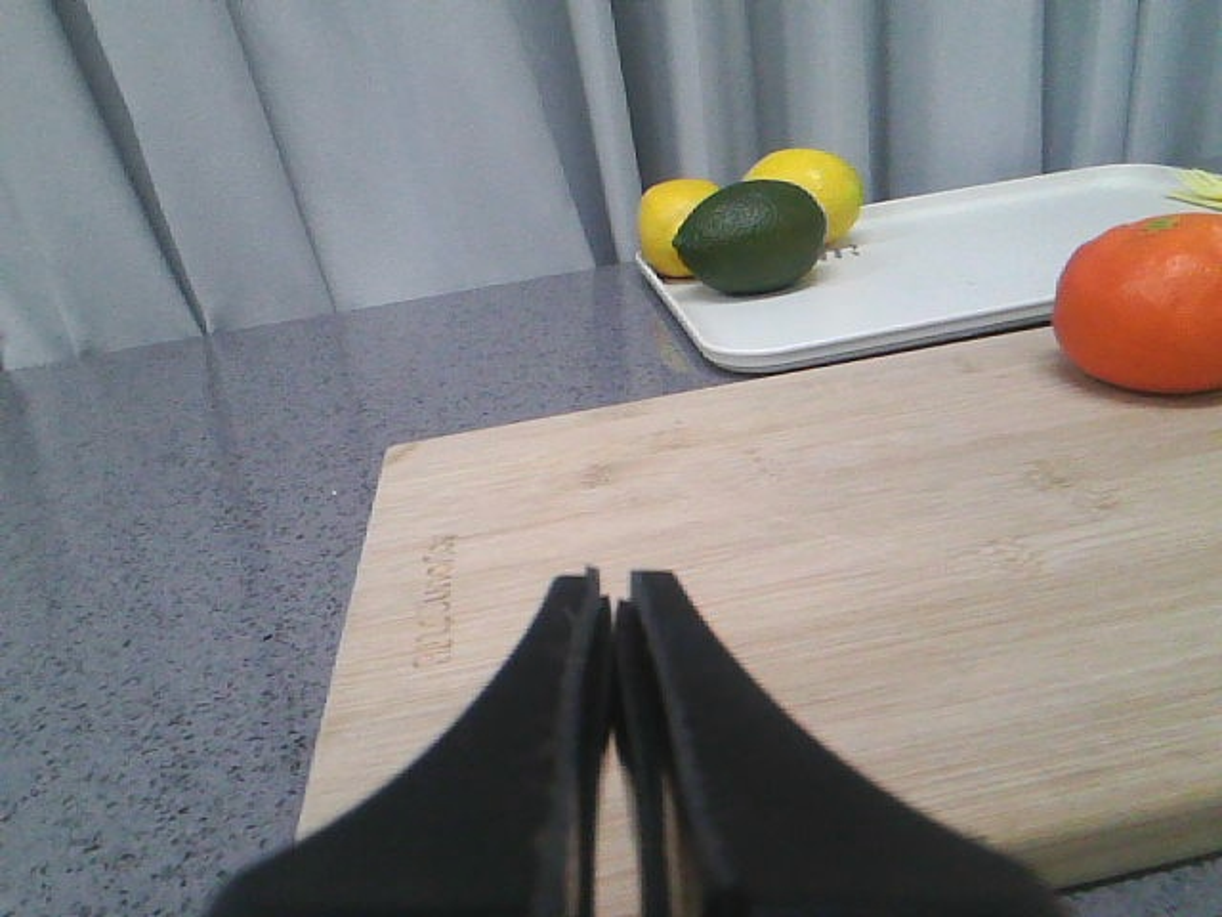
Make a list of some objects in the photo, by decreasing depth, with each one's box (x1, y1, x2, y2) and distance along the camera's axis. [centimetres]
yellow lemon: [745, 147, 865, 245]; 59.4 cm
yellow lemon: [638, 178, 718, 277]; 58.1 cm
white tray: [636, 164, 1193, 373]; 55.0 cm
dark green avocado: [674, 180, 827, 296]; 51.4 cm
wooden cutting board: [300, 329, 1222, 886]; 23.9 cm

